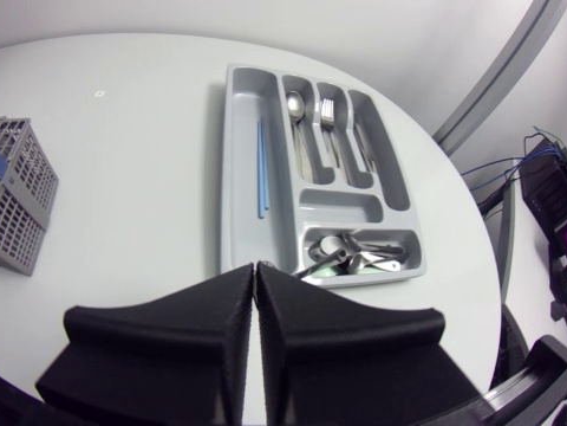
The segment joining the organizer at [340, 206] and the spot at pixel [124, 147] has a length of 32 cm.
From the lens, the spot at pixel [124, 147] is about 33 cm away.
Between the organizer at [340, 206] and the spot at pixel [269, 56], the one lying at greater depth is the spot at pixel [269, 56].
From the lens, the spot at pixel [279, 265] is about 32 cm away.
